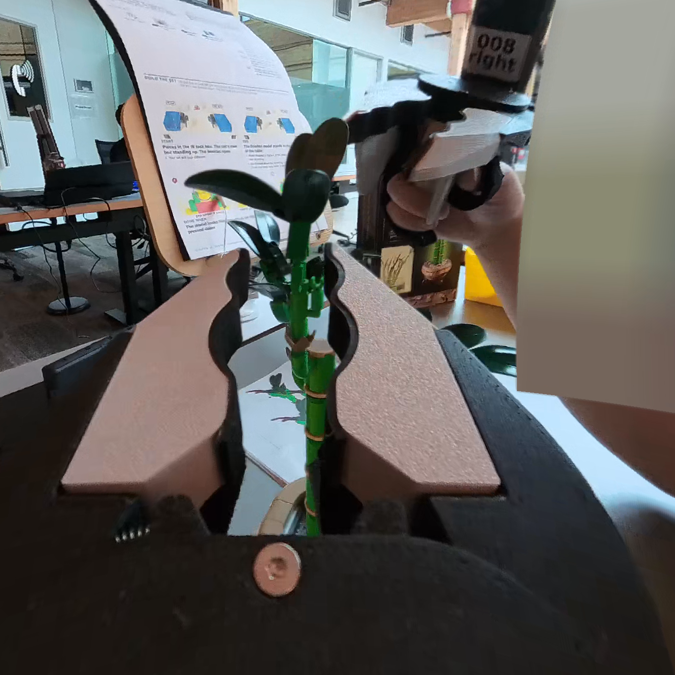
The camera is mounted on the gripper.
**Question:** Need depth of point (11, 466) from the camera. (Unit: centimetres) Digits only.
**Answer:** 6.3

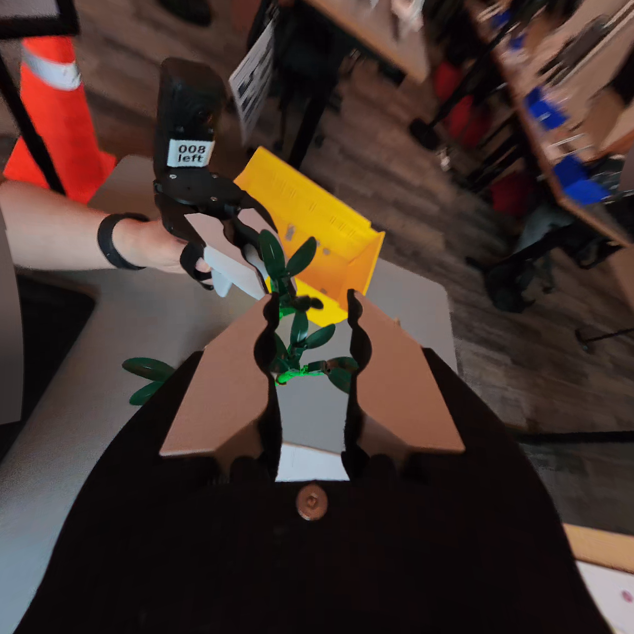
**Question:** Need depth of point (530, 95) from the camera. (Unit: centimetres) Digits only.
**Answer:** 201.8

